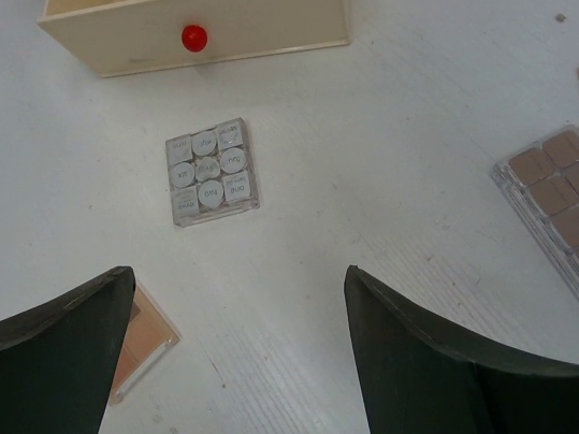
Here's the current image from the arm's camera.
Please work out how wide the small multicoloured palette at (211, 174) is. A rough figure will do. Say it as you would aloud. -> six centimetres
